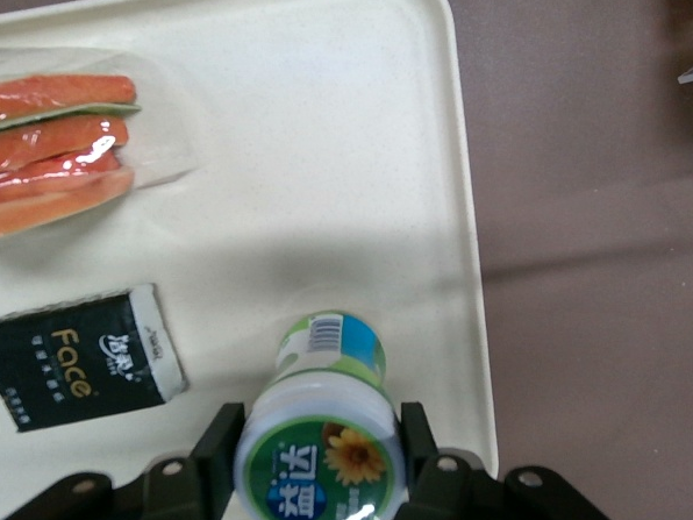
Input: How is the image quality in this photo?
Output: The picture is a bit soft and grainy, though the main objects are still easy to make out.
Input: How much distance separates the camera from the spot at pixel x=673, y=407?
Output: Approximately 219 mm.
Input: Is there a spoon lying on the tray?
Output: No, there isn't.
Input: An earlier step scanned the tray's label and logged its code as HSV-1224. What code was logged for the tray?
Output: HSV-1224
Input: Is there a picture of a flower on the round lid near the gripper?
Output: Yes, a yellow flower.
Input: If you stretched a string from the tray at x=327, y=139 straight to the spot at pixel x=618, y=77, how long would it be?
Output: Approximately 130 mm.
